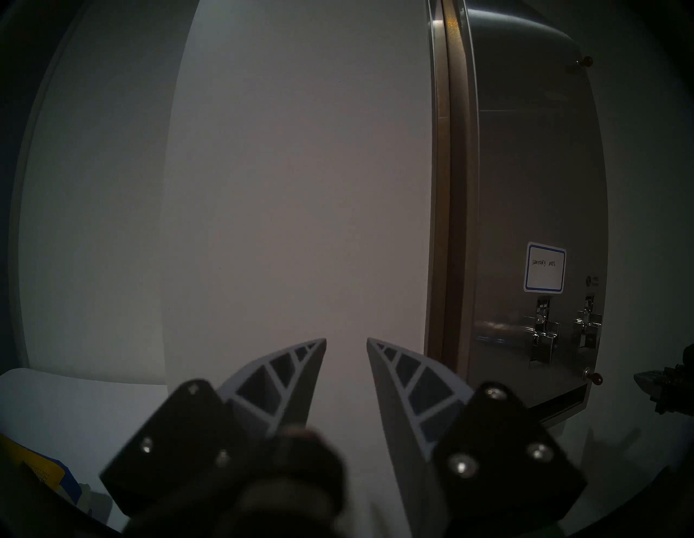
Looking at point (155, 295) and point (524, 175), what sits nearer the lens is point (524, 175).
The depth gap between point (563, 376) and the farther point (118, 199) is 7.2 centimeters.
Relative to the camera, point (441, 250) sits at a depth of 26.9 centimeters.
Between point (543, 362) and point (358, 69), the one that lies farther from the camera is point (543, 362).
Taking depth into account, point (563, 376) and point (524, 175) are 30.6 centimeters apart.
Measured in 3D, the distance from point (155, 295) to point (543, 362) is 65.0 centimeters.
